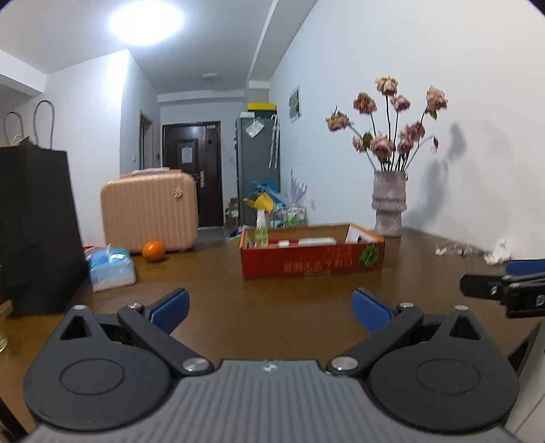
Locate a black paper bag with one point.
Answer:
(34, 224)

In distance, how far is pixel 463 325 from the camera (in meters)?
0.07

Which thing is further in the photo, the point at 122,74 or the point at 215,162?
the point at 215,162

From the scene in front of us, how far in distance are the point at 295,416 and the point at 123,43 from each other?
3437mm

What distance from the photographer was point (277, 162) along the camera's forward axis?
3.30 m

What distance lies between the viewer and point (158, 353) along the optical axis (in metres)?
0.06

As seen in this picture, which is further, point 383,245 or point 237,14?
point 237,14

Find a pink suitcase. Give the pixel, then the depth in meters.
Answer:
(149, 211), 0.678 meters

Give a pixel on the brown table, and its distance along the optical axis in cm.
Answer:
[272,306], 40.9 cm

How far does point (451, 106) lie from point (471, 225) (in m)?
0.43

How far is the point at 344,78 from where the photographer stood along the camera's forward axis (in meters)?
1.40

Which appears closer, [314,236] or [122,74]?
[314,236]

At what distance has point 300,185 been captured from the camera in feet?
8.36

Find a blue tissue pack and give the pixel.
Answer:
(110,268)

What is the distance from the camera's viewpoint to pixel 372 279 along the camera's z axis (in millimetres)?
495

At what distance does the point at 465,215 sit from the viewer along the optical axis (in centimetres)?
69.3

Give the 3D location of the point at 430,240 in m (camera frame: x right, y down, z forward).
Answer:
(0.550, 0.045, 0.761)

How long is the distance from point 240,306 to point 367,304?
326mm

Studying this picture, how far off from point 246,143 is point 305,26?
1.69 metres

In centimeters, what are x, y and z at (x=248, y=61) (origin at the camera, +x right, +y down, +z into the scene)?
(-33.7, -241.7, 313.1)

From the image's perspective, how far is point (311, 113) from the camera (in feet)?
6.77

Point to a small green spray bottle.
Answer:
(261,230)

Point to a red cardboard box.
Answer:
[311, 260]
